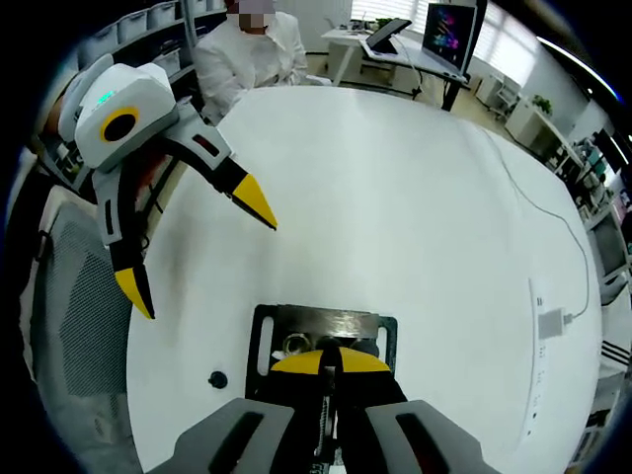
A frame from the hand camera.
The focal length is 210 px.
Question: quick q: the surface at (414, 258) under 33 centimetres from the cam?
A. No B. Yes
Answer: B. Yes

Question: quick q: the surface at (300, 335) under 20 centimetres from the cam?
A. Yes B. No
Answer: A. Yes

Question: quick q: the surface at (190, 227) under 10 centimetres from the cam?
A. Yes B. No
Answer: B. No

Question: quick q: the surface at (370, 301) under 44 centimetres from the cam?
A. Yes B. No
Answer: A. Yes

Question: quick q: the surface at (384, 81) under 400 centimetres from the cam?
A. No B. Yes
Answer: B. Yes

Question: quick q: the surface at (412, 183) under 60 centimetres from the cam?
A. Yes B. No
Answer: A. Yes

